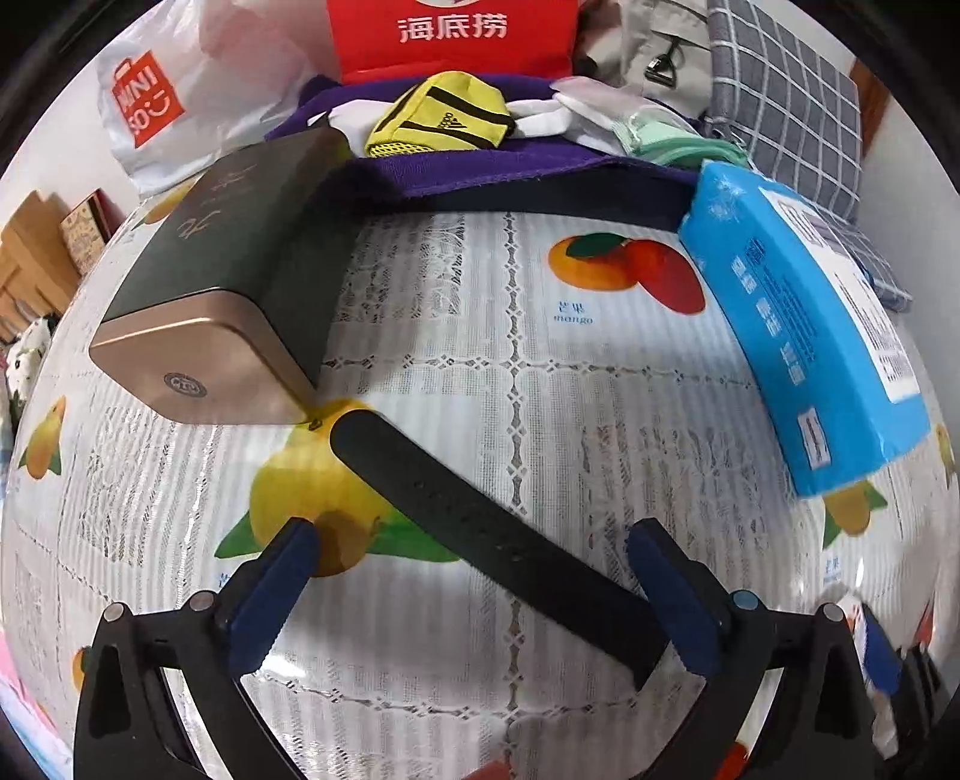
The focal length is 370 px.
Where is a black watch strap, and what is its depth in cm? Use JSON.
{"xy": [608, 615], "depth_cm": 9.8}
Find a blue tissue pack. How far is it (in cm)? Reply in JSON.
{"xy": [755, 264], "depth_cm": 11.6}
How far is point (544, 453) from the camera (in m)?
0.122
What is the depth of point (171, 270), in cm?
7.9
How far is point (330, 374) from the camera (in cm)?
13.6
